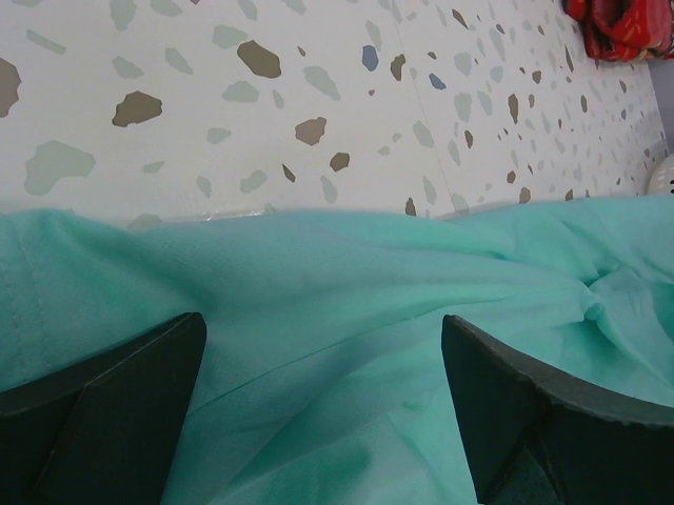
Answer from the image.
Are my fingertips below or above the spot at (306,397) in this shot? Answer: Above.
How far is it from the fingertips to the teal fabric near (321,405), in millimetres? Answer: 43 mm.
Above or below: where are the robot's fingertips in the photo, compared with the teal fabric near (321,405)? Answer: Above.
